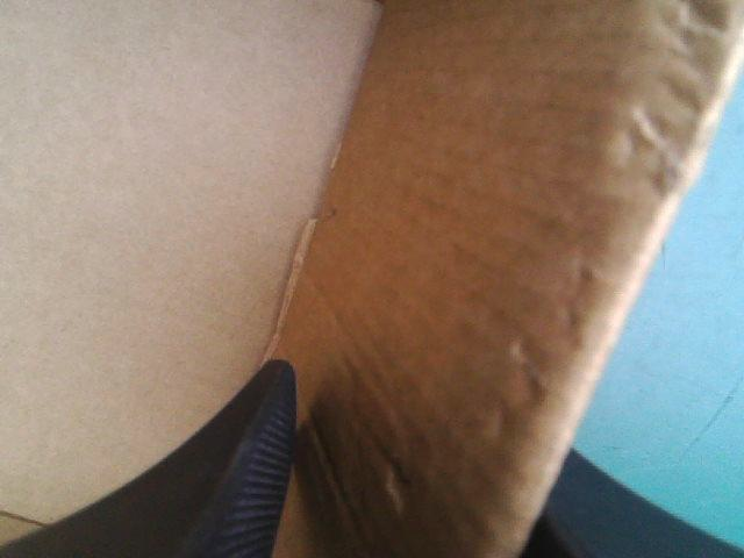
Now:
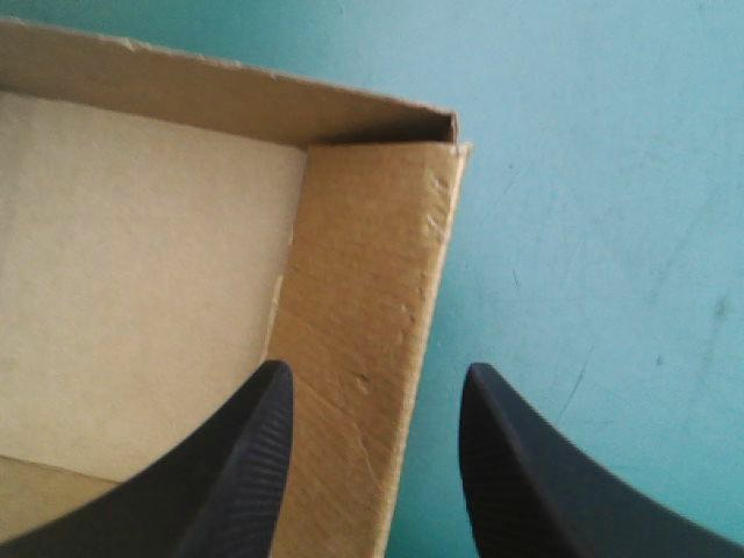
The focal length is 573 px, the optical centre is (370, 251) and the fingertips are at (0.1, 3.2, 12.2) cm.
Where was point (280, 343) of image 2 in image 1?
[294, 333]
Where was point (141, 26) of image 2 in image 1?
out of view
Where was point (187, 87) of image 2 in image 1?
out of view
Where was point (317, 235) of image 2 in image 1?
[371, 153]
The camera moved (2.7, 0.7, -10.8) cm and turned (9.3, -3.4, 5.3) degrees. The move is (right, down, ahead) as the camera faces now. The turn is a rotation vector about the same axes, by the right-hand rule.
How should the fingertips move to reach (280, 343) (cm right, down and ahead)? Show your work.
Same point in image 1: (294, 333)
Lens distortion: small
Without the rotation = (294, 333) rotated by (-9.3, 3.4, -5.3) degrees = (339, 436)
Disparity in y = 436 - 343 = 93 px
Pixels from centre = 436 - 251 = 185 px
Depth = (focal length × move down - pixels from centre × move ahead) / disparity = (573 × 0.7 - 185 × (-10.8)) / 93 = (401.1 - (-1998)) / 93 = 2399.1 / 93 = 25.8 cm
Right of the camera = (x - centre x) × depth / focal length = (280 - 370) × 25.8 / 573 = -4.1 cm
Down from the camera = (y - centre y) × depth / focal length = (343 - 251) × 25.8 / 573 = 4.1 cm
Offset = (right, down, depth) - fingertips = (-4.1, 4.1, 25.8) - (0.1, 3.2, 12.2) = (-4.2, 0.9, 13.6) cm
Would closing now pinch that exact spot? no
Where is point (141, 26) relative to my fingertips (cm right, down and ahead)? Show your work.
Same point in image 1: out of view, so can't triangulate
Depth by eye ≈ 27.7 cm
Right of the camera = (x - centre x) × depth / focal length = (141 - 370) × 27.7 / 573 = -11.1 cm
Down from the camera = (y - centre y) × depth / focal length = (26 - 251) × 27.7 / 573 = -10.9 cm
Offset = (right, down, depth) - fingertips = (-11.1, -10.9, 27.7) - (0.1, 3.2, 12.2) = (-11.2, -14.1, 15.5) cm
Would closing now pinch that exact spot? no
